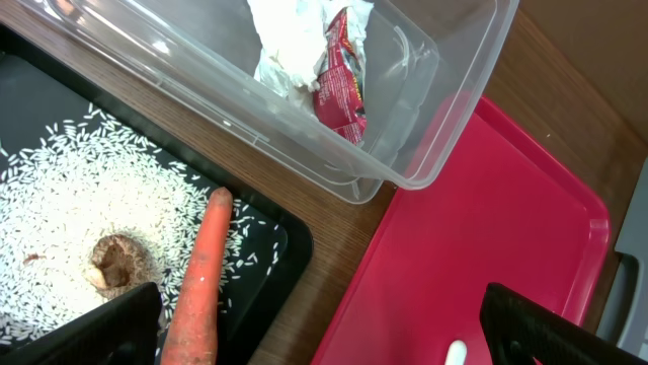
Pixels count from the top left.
Q: Checking alignment with the red serving tray at pixel <504, 224>: does the arm go left or right? Use a full sentence.
A: Relative to the gripper, the red serving tray at pixel <504, 224> is on the right.
Q: How far should you strafe to line up with the black tray at pixel <51, 94>? (in mm) Use a full sentence.
A: Seen from the wrist camera, the black tray at pixel <51, 94> is offset from the fingertips by 192 mm left.
Q: Sideways distance, fingertips to the red wrapper? (in mm) Use a full sentence.
A: To line the gripper up with the red wrapper, it needs to move 11 mm right.
Q: Please report the up or down distance, in the wrist camera image, between the gripper's pointing line and the black tray at pixel <51, 94>. (in mm) Use a full sentence.
A: The up/down move of the end effector in its own frame that lines it up with the black tray at pixel <51, 94> is 28 mm up.
